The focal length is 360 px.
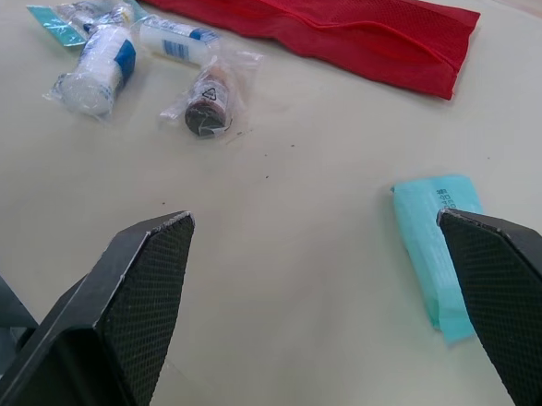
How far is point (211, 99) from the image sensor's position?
0.25 meters

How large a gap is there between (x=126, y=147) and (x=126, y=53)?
0.286ft

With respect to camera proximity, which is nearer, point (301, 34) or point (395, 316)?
point (395, 316)

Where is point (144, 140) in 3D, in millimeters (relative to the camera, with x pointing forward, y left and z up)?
(250, 87, 43)

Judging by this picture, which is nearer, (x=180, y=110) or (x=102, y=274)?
(x=102, y=274)

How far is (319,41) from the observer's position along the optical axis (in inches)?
13.12

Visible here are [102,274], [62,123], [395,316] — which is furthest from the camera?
[62,123]

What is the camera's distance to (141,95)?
0.28m

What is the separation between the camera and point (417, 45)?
0.32m

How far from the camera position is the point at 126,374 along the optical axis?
6.2 cm

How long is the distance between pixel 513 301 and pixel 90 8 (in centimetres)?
41.1

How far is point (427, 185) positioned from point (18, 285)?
224 millimetres

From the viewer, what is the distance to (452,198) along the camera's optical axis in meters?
0.20

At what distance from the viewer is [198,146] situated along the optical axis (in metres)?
0.25

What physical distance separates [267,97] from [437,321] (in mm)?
200

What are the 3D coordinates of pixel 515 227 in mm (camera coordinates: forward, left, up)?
(76, -53, -5)

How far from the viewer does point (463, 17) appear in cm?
38.9

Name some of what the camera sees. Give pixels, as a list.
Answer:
- teal packet (436, 249)
